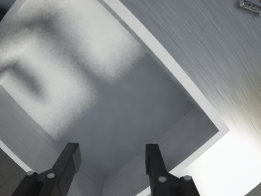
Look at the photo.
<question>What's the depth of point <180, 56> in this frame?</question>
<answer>about 17.1 centimeters</answer>
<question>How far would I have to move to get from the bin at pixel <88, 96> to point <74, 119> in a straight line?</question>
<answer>about 2.8 centimeters</answer>
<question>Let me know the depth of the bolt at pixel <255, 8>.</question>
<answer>about 14.7 centimeters</answer>
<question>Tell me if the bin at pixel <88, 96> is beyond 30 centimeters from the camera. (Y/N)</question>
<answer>N</answer>
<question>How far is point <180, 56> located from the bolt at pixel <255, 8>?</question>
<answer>about 9.5 centimeters</answer>
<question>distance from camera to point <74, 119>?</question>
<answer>about 18.3 centimeters</answer>
